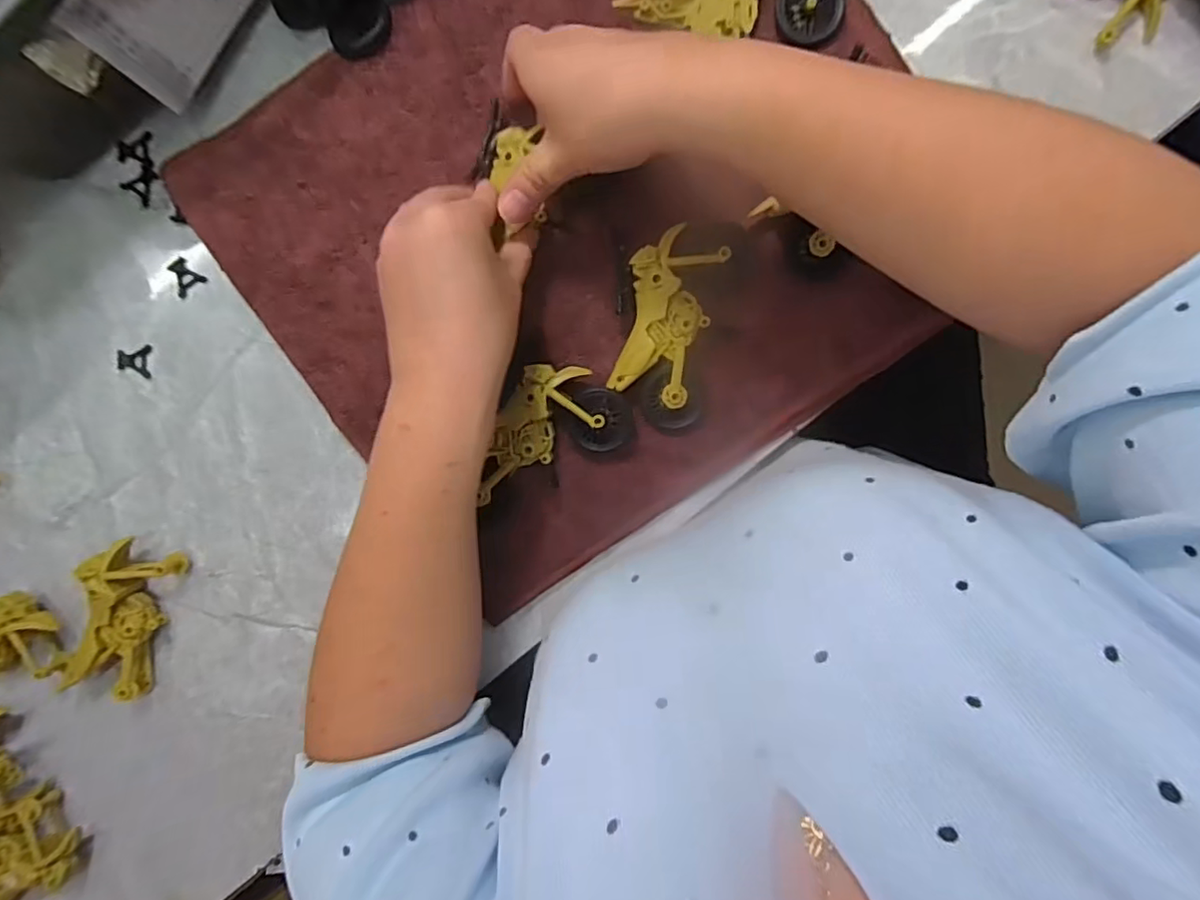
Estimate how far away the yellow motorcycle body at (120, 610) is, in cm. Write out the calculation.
Opposite edges: (124, 538), (81, 681)
True span ≈ 9.4 cm
Apparent span = sqrt((124 - 81)^2 + (681 - 538)^2) = 149 px
Focal length ≈ 600 px
Depth = focal length * true span / apparent span = 600 * 9.4 / 149 = 37.9 cm
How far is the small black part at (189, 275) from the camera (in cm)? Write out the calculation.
Opposite edges: (173, 261), (193, 287)
True span ≈ 2.1 cm
Apparent span = sqrt((193 - 173)^2 + (287 - 261)^2) = 33 px
Depth = focal length * true span / apparent span = 600 * 2.1 / 33 = 38.2 cm
